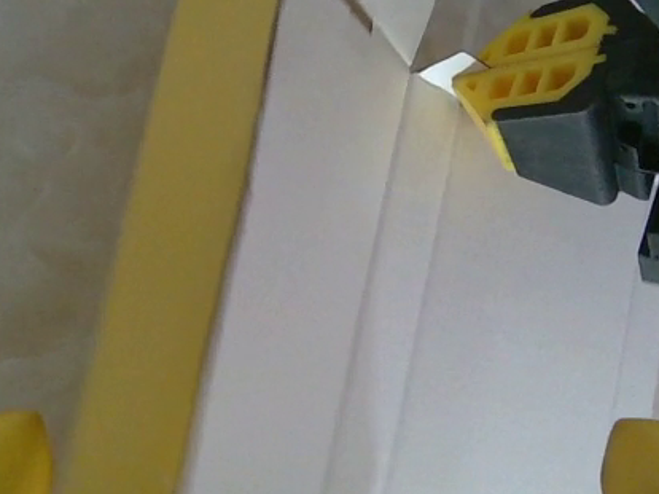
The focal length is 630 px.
From where this photo was taken, how far away is point [613, 145]? Use cm. Return JSON.
Answer:
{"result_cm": 20.1}
Please report the distance between the lens and point [70, 35]. Use cm. Return JSON.
Answer:
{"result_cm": 17.2}
Which is the closer of the two, point [35, 373] or point [468, 163]? Return JSON.
Answer:
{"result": "point [35, 373]"}
Depth of point [635, 217] from the viewer? Use cm. Return JSON.
Answer:
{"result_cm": 33.5}
Could you estimate how far point [77, 411] is from the camera? Use cm. Return JSON.
Answer:
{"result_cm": 18.2}
does the camera sit more than 40 cm from point [83, 176]
Return JSON.
Answer:
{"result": false}
